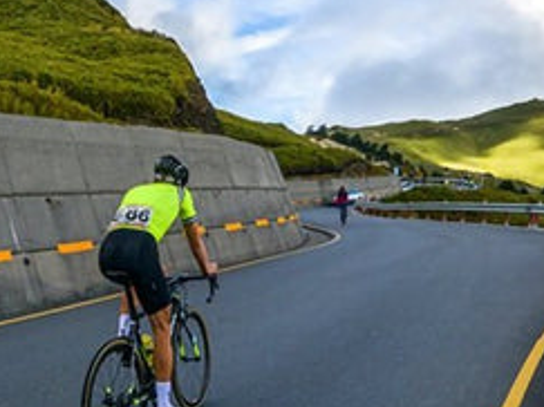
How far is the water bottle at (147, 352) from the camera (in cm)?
533.4
